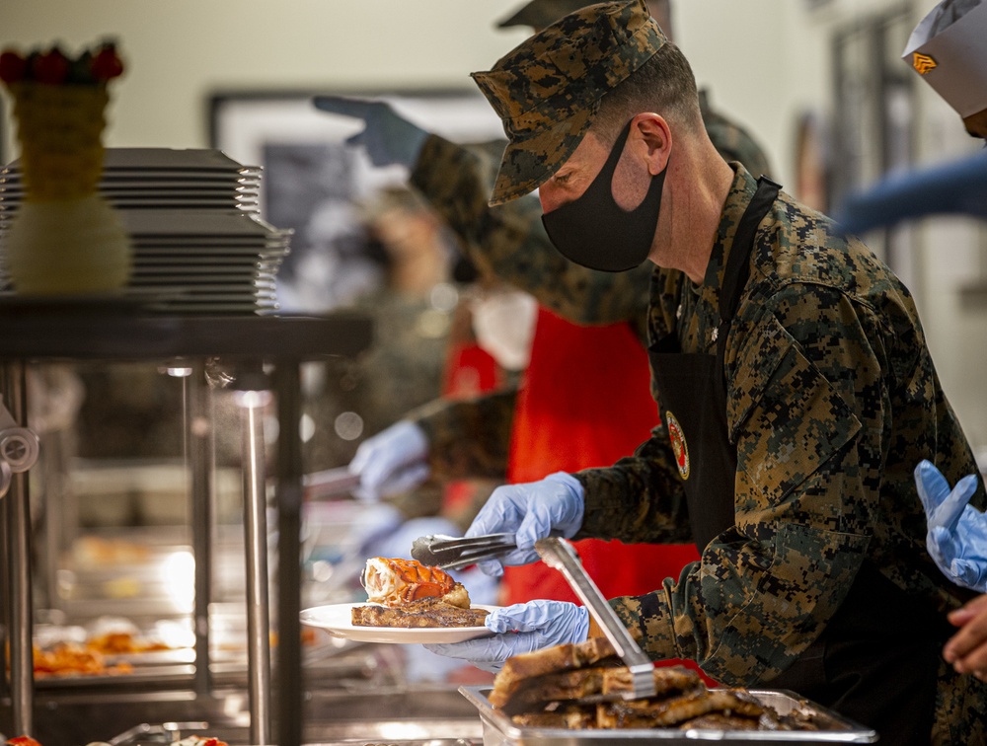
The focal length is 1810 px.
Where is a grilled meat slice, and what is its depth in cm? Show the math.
Pixel: (588, 686)
Edge pixels: (490, 696), (697, 674)
Apparent span = √((697 - 490)² + (696 - 674)²) = 208 px
True span ≈ 20.6 cm
Depth = focal length × true span / apparent span = 1810 × 20.6 / 208 = 179.3 cm
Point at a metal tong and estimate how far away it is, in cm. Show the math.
Pixel: (602, 615)
Edge pixels: (549, 538), (653, 694)
Apparent span = √((653 - 549)² + (694 - 538)²) = 187 px
True span ≈ 18.6 cm
Depth = focal length × true span / apparent span = 1810 × 18.6 / 187 = 180.0 cm
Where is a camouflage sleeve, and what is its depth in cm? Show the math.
Pixel: (782, 491)
Edge pixels: (720, 678), (844, 296)
Apparent span = √((844 - 720)² + (678 - 296)²) = 402 px
True span ≈ 41.7 cm
Depth = focal length × true span / apparent span = 1810 × 41.7 / 402 = 187.8 cm
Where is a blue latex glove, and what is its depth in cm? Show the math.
Pixel: (520, 632)
Edge pixels: (429, 649), (587, 612)
Apparent span = √((587 - 429)² + (649 - 612)²) = 162 px
True span ≈ 17.1 cm
Depth = focal length × true span / apparent span = 1810 × 17.1 / 162 = 191.1 cm
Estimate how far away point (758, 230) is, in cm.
202.7
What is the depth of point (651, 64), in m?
2.033
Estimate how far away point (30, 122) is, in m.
1.802
